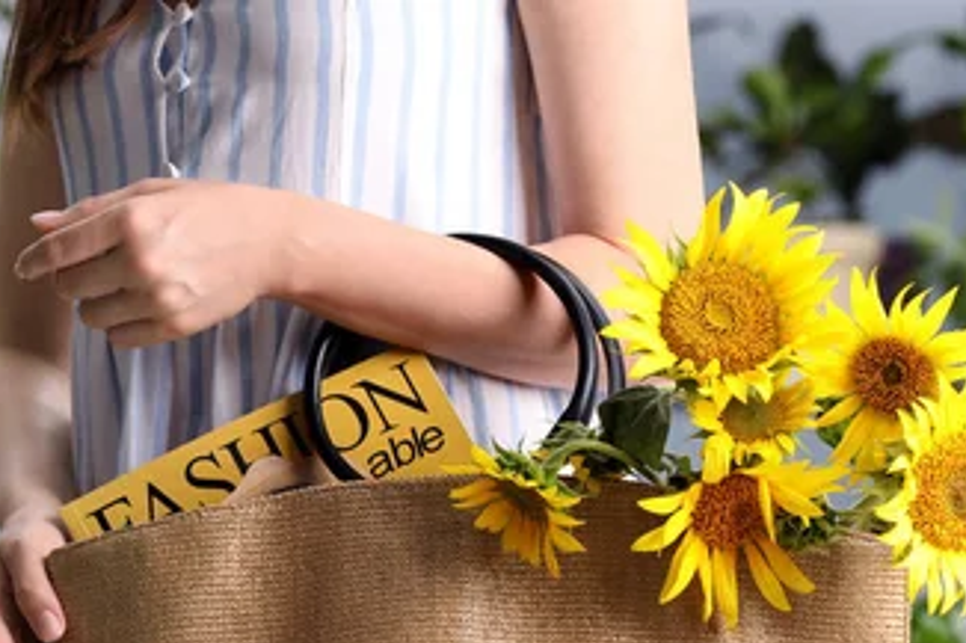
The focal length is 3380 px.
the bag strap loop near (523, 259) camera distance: 1.7 meters
